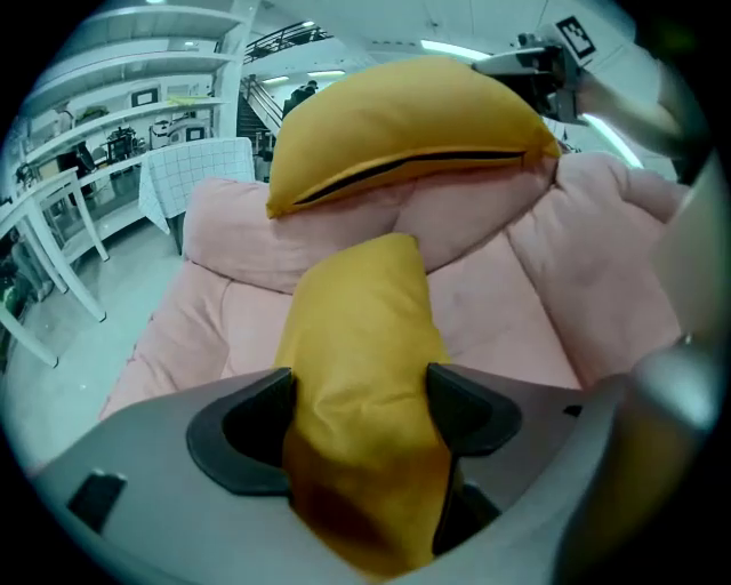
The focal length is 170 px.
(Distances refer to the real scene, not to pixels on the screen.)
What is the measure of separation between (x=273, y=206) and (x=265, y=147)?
2203mm

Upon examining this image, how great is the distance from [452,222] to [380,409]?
229mm

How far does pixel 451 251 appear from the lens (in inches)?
8.73

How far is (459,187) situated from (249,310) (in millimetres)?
370

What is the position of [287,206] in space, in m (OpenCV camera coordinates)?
(-0.096, -0.104, 0.200)

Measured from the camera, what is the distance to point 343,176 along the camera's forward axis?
16.7 centimetres

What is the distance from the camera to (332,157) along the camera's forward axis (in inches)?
5.98

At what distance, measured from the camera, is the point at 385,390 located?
85 mm

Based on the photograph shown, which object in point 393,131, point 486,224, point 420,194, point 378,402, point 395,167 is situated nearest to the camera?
point 378,402

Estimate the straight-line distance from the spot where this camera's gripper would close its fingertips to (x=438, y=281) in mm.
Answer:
161

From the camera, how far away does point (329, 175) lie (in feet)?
0.55

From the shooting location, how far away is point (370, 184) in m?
0.20

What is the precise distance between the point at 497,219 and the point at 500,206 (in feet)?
0.06

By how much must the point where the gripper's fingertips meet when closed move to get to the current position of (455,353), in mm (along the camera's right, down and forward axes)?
(93, 19, 56)

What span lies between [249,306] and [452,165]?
36.4cm

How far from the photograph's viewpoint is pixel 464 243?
0.21 meters

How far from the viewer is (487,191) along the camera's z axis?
0.18m

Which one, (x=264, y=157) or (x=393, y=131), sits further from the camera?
(x=264, y=157)

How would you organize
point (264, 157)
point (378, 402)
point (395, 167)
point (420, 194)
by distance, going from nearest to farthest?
1. point (378, 402)
2. point (395, 167)
3. point (420, 194)
4. point (264, 157)

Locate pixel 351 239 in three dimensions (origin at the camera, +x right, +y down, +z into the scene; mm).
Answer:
(-16, -69, 246)

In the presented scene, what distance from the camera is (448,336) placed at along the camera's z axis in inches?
7.06

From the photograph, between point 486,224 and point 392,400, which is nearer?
point 392,400

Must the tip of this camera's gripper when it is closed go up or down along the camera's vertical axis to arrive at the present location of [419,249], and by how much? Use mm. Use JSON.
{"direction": "up", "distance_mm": 108}

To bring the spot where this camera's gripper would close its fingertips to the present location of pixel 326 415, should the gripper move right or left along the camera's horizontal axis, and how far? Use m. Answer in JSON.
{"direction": "left", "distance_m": 0.028}

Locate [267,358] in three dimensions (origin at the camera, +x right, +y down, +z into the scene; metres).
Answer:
(-0.148, 0.113, 0.239)

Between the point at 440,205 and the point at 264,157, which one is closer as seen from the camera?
the point at 440,205

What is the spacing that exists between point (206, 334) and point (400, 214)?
373 millimetres
